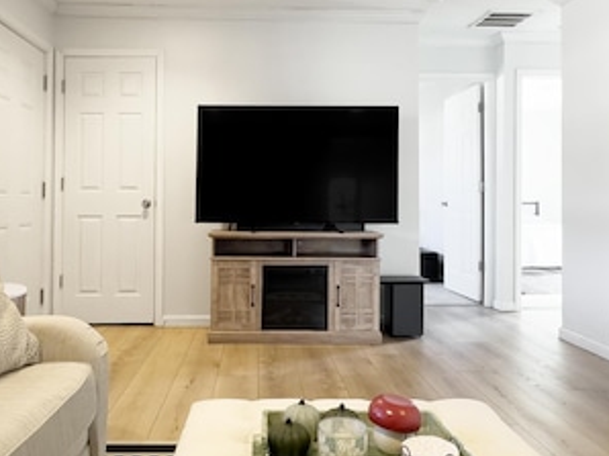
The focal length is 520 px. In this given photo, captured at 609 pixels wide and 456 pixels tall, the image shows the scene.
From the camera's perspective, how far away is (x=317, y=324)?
3618 mm

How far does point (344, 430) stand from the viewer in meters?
1.01

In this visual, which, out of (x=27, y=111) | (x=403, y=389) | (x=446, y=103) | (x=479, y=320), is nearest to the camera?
(x=403, y=389)

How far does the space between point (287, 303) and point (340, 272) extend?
42 cm

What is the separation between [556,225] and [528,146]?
4.05ft

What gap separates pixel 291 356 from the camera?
328 centimetres

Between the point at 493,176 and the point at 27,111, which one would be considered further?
the point at 493,176

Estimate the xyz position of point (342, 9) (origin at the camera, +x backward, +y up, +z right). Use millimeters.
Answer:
(-3938, 1673, 280)

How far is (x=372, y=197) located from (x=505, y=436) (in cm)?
262

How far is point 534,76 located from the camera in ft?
15.4

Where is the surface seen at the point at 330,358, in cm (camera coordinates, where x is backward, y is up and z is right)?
(-325, -79, 15)

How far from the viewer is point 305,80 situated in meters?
3.98

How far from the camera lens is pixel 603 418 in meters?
2.38

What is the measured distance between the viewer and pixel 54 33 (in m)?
3.83

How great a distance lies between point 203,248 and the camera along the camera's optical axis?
3992 millimetres

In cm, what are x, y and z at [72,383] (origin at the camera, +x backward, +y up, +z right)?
(-139, -41, -62)

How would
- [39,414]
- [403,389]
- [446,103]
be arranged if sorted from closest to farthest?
[39,414] < [403,389] < [446,103]

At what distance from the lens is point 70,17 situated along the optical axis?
385 centimetres

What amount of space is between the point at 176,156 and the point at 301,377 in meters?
1.97

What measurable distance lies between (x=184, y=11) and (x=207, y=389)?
2.77m

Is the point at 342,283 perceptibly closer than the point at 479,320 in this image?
Yes

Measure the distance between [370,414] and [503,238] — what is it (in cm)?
395

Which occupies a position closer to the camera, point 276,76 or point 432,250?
point 276,76
